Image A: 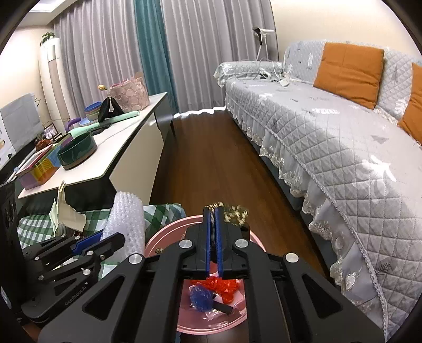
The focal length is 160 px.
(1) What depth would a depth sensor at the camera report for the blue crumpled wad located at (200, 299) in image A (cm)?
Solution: About 34.4 cm.
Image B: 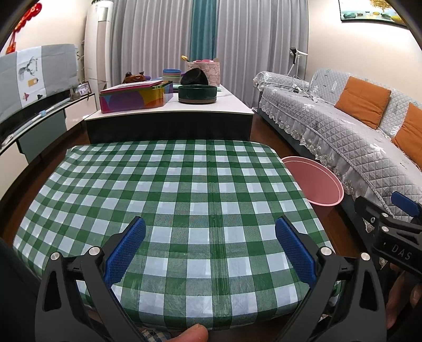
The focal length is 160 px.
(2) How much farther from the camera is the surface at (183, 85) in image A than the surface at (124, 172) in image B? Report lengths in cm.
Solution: 139.6 cm.
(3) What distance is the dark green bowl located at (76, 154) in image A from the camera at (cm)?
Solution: About 34.7 cm.
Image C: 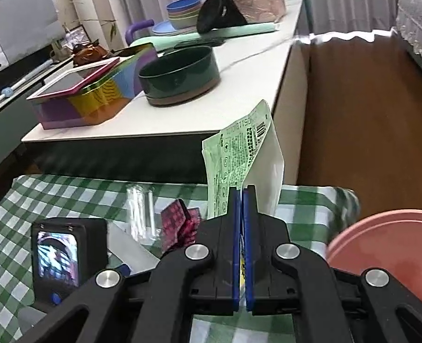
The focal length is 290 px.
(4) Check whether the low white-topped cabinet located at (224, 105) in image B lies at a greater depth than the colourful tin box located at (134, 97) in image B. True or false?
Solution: True.
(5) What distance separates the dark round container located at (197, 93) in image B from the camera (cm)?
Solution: About 50.0 cm.
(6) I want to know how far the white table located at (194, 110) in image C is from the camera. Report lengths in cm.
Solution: About 43.2 cm.
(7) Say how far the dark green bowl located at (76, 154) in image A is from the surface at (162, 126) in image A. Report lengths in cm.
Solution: About 64.1 cm.
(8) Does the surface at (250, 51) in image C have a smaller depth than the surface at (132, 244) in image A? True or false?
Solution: False.
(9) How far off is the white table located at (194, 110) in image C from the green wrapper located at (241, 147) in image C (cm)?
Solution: About 29.0 cm.
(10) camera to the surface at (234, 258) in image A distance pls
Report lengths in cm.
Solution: About 7.2 cm.
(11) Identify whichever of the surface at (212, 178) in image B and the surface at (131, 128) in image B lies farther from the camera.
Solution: The surface at (131, 128) in image B.
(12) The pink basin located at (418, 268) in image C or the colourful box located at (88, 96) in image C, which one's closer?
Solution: The pink basin.
